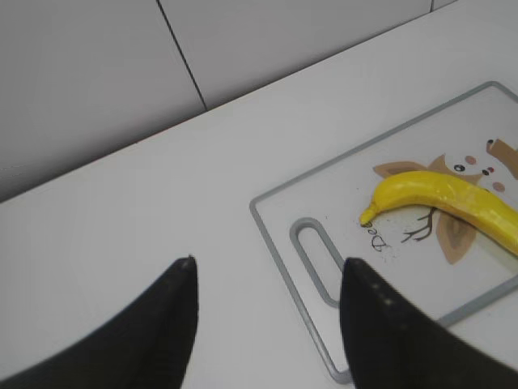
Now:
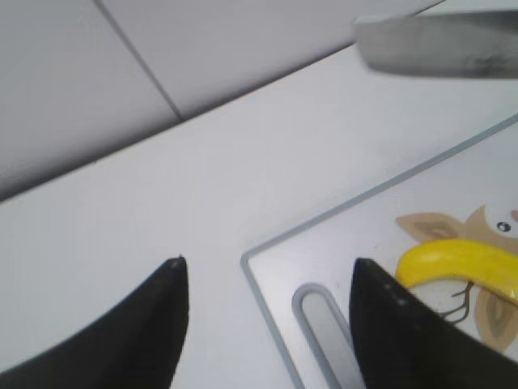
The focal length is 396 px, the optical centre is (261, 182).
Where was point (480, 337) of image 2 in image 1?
[441, 249]
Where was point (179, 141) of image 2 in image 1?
[202, 126]
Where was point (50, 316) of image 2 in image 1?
[95, 253]
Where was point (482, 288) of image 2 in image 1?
[443, 212]
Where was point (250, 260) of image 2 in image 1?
[257, 204]
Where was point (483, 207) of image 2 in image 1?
[443, 155]
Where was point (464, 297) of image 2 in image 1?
[428, 219]
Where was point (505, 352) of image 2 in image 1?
[462, 259]
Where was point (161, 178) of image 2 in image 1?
[187, 152]
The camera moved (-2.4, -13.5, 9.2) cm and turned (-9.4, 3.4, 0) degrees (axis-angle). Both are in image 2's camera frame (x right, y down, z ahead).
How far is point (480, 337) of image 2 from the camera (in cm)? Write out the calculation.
Match in image 1: (441, 249)
Lens distortion: small
With the camera's turn undone = (441, 249) rotated by (9.4, -3.4, 0) degrees = (411, 183)
Disparity in y = 183 - 337 = -154 px
Pixels from centre = 183 - 182 = 1 px
Depth = (focal length * move down - pixels from centre * move ahead) / disparity = (396 * (-13.5) - 1 * 9.2) / (-154) = (-5346 - 9.2) / (-154) = -5355.2 / (-154) = 34.8 cm
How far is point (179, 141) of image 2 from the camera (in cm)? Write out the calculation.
Match in image 1: (202, 126)
Lens distortion: small
With the camera's turn undone = (202, 126) rotated by (9.4, -3.4, 0) degrees = (175, 56)
Disparity in y = 56 - 141 = -85 px
Pixels from centre = 56 - 182 = -126 px
Depth = (focal length * move down - pixels from centre * move ahead) / disparity = (396 * (-13.5) - (-126) * 9.2) / (-85) = (-5346 - (-1159.2)) / (-85) = -4186.8 / (-85) = 49.3 cm
